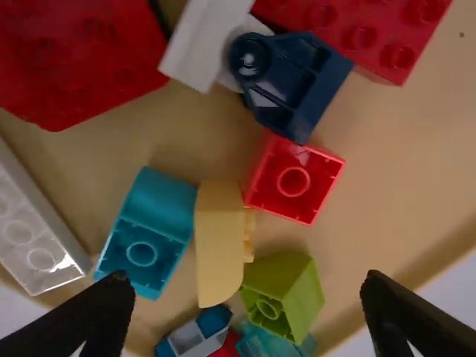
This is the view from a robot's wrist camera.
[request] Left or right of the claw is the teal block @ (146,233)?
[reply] Left for the teal block @ (146,233).
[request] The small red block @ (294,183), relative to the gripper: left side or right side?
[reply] Right.
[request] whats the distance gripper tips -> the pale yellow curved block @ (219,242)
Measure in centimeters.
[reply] Around 2.7 centimeters to the pale yellow curved block @ (219,242).
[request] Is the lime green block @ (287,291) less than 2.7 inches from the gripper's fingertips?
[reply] yes
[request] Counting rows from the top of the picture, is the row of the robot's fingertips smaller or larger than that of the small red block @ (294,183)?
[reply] The row number is larger for the robot's fingertips.
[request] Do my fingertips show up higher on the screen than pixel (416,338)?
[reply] Yes.
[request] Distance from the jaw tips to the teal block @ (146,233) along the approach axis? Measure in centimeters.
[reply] Close to 3.6 centimeters.
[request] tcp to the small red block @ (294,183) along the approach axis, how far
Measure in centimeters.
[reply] About 4.2 centimeters along the axis.
